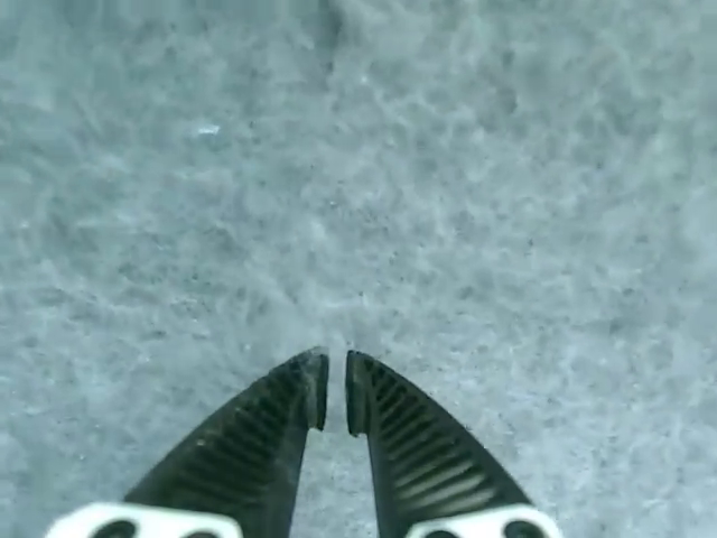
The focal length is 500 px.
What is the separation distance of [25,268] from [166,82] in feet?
0.198

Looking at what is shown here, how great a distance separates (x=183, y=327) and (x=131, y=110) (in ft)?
0.185

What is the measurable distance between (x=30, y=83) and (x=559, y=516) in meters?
0.185

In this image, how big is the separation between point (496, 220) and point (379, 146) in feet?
0.120

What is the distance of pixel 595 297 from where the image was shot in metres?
0.139

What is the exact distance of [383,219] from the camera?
0.133 metres

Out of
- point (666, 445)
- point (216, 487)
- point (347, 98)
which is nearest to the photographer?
point (216, 487)

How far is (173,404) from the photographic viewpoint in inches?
5.50

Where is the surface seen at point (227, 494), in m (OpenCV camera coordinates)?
(-0.023, 0.036, 0.082)

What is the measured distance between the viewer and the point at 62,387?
0.452ft

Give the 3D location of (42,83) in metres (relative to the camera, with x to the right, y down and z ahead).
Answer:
(-0.080, -0.045, 0.123)

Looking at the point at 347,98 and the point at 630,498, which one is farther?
the point at 630,498

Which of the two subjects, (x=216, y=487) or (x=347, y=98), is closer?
(x=216, y=487)

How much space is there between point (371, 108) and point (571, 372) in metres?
0.091

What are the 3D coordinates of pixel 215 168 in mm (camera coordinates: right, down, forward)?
(-40, -26, 129)

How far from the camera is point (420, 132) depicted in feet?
0.421

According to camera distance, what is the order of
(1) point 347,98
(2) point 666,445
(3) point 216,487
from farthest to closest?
(2) point 666,445 → (1) point 347,98 → (3) point 216,487

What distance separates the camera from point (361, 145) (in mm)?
129

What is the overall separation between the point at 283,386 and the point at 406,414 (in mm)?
28

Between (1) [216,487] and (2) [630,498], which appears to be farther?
(2) [630,498]

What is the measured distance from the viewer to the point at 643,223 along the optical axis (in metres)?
0.135

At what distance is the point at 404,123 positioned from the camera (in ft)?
0.419

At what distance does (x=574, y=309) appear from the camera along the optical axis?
0.458ft
